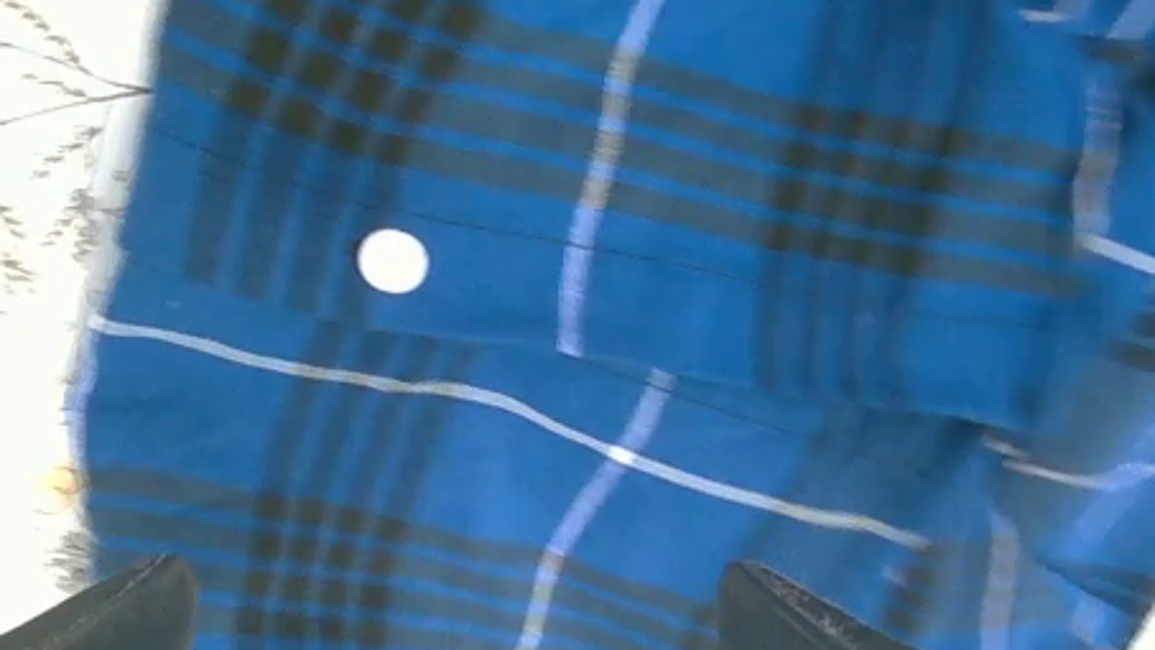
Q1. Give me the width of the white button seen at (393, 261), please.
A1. About 1.4 centimetres.

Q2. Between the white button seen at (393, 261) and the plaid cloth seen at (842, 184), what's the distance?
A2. About 10.6 centimetres.

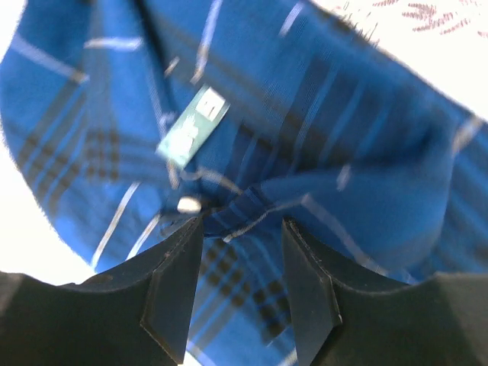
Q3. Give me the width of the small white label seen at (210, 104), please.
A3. About 1.1 centimetres.

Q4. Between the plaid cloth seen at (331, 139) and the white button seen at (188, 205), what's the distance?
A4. About 7.9 centimetres.

